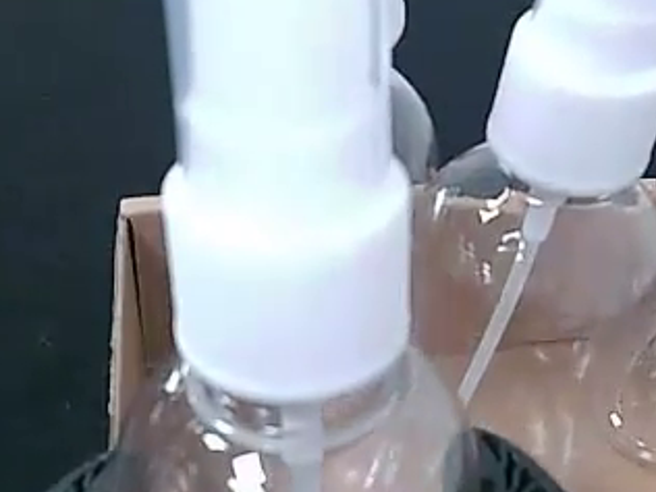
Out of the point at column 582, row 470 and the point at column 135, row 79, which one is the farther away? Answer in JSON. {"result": "point at column 135, row 79"}
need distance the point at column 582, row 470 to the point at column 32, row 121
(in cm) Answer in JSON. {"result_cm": 19.4}
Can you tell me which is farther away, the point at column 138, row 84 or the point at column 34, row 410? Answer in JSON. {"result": "point at column 138, row 84"}
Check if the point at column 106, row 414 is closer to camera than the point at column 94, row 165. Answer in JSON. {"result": true}
